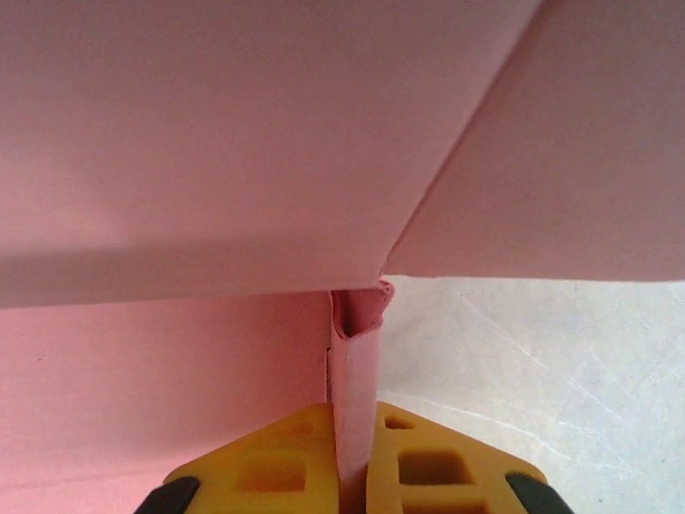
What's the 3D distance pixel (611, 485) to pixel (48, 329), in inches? 5.9 in
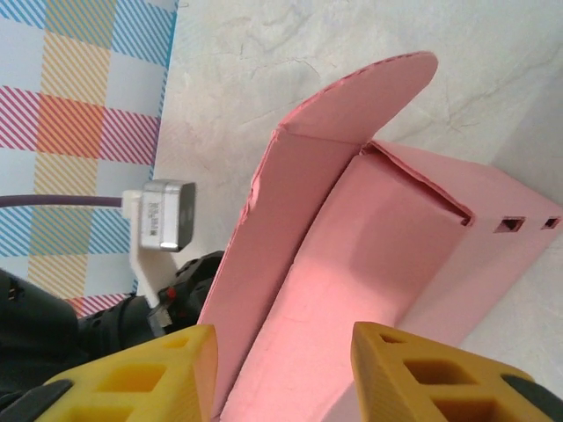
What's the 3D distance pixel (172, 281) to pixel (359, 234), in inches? 6.1 in
